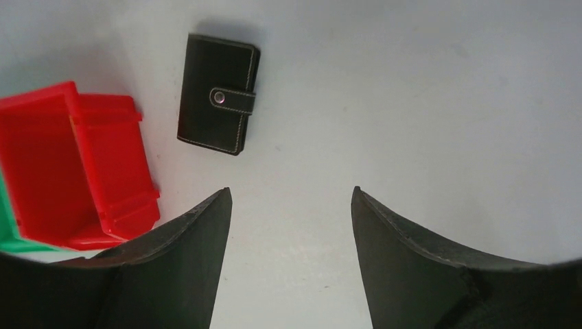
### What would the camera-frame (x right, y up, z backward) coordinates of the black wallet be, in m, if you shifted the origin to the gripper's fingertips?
(-0.070, 0.075, -0.129)

